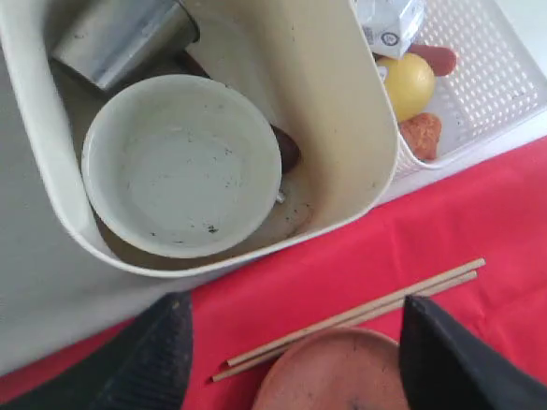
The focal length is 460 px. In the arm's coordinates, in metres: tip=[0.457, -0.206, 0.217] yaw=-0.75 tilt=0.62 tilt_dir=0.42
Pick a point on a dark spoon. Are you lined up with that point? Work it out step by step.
Dark spoon: at (287, 151)
Spot straight below the gripper: (213, 310)
Error right in the picture ~ 0.054 m
Error up in the picture ~ 0.124 m
Picture right, in the arm's axes = (cos(yaw), sin(yaw)) = (cos(-0.75), sin(-0.75)) = (0.732, -0.682)
Picture up, in the arm's axes = (-sin(yaw), cos(yaw)) = (0.682, 0.732)
Move = error right * picture right + error up * picture up = 0.054 * (0.732, -0.682) + 0.124 * (0.682, 0.732) = (0.124, 0.054) m
Target = tip + move = (0.457, -0.206) + (0.124, 0.054) = (0.581, -0.152) m
Length of the move = sqrt(0.124**2 + 0.054**2) = 0.135 m
Lined up (within 0.02 m)? 0.135 >= 0.02, so no
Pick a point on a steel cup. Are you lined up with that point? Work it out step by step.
Steel cup: at (122, 38)
Spot straight below the gripper: (213, 310)
Error right in the picture ~ -0.070 m
Error up in the picture ~ 0.178 m
Picture right, in the arm's axes = (cos(yaw), sin(yaw)) = (cos(-0.75), sin(-0.75)) = (0.732, -0.682)
Picture up, in the arm's axes = (-sin(yaw), cos(yaw)) = (0.682, 0.732)
Move = error right * picture right + error up * picture up = -0.070 * (0.732, -0.682) + 0.178 * (0.682, 0.732) = (0.070, 0.178) m
Target = tip + move = (0.457, -0.206) + (0.070, 0.178) = (0.527, -0.028) m
Length of the move = sqrt(0.070**2 + 0.178**2) = 0.191 m
Lined up (within 0.02 m)? 0.191 >= 0.02, so no
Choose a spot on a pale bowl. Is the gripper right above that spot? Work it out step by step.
Pale bowl: at (182, 164)
Spot straight below the gripper: (213, 310)
Error right in the picture ~ -0.027 m
Error up in the picture ~ 0.109 m
Picture right, in the arm's axes = (cos(yaw), sin(yaw)) = (cos(-0.75), sin(-0.75)) = (0.732, -0.682)
Picture up, in the arm's axes = (-sin(yaw), cos(yaw)) = (0.682, 0.732)
Move = error right * picture right + error up * picture up = -0.027 * (0.732, -0.682) + 0.109 * (0.682, 0.732) = (0.055, 0.098) m
Target = tip + move = (0.457, -0.206) + (0.055, 0.098) = (0.512, -0.108) m
Length of the move = sqrt(0.055**2 + 0.098**2) = 0.112 m
Lined up (within 0.02 m)? 0.112 >= 0.02, so no
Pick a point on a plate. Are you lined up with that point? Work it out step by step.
Plate: at (337, 398)
Spot straight below the gripper: (213, 310)
Error right in the picture ~ 0.096 m
Error up in the picture ~ -0.065 m
Picture right, in the arm's axes = (cos(yaw), sin(yaw)) = (cos(-0.75), sin(-0.75)) = (0.732, -0.682)
Picture up, in the arm's axes = (-sin(yaw), cos(yaw)) = (0.682, 0.732)
Move = error right * picture right + error up * picture up = 0.096 * (0.732, -0.682) + (-0.065) * (0.682, 0.732) = (0.026, -0.113) m
Target = tip + move = (0.457, -0.206) + (0.026, -0.113) = (0.483, -0.319) m
Length of the move = sqrt(0.026**2 + (-0.113)**2) = 0.116 m
Lined up (within 0.02 m)? 0.116 >= 0.02, so no
